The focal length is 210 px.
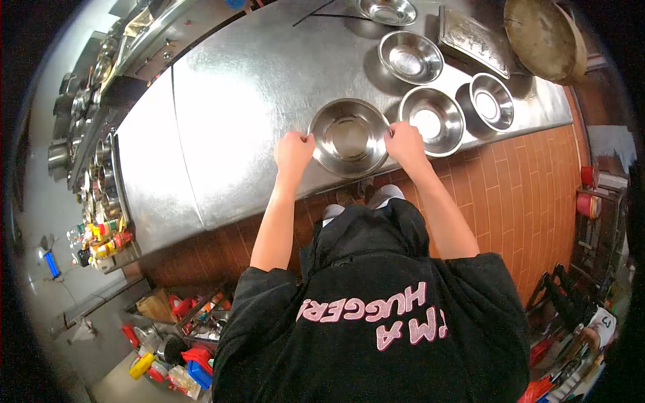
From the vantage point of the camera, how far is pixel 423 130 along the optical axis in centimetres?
49.9

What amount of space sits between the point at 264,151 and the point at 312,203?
2.899 ft

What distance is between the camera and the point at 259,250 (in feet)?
1.266

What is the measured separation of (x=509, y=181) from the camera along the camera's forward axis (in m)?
1.174

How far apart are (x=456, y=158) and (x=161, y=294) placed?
314.1cm

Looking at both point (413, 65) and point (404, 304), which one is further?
point (413, 65)

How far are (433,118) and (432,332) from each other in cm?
55.2

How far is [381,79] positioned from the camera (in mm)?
506

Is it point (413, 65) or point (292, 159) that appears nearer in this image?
point (292, 159)

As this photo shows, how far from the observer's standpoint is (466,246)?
0.317 m

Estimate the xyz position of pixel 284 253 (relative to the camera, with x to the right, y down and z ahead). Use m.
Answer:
(-0.082, 0.079, 0.392)

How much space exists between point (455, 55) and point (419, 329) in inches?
29.07

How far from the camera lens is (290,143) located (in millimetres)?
408

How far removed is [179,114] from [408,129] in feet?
2.600

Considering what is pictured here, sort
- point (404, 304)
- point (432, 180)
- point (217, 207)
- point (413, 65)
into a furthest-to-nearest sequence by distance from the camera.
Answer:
point (217, 207), point (413, 65), point (432, 180), point (404, 304)

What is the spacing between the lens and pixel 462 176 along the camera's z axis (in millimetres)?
1253

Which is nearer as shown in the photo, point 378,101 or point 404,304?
point 404,304

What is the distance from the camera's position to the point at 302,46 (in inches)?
19.26

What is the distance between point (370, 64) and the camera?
496mm

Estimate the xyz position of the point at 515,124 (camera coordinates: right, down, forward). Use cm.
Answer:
(79.4, -37.0, 52.0)

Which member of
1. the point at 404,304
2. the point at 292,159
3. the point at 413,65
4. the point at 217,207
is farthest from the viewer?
the point at 217,207

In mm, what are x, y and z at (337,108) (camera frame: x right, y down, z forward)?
(25, -245, 442)

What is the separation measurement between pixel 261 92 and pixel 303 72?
14.3 cm
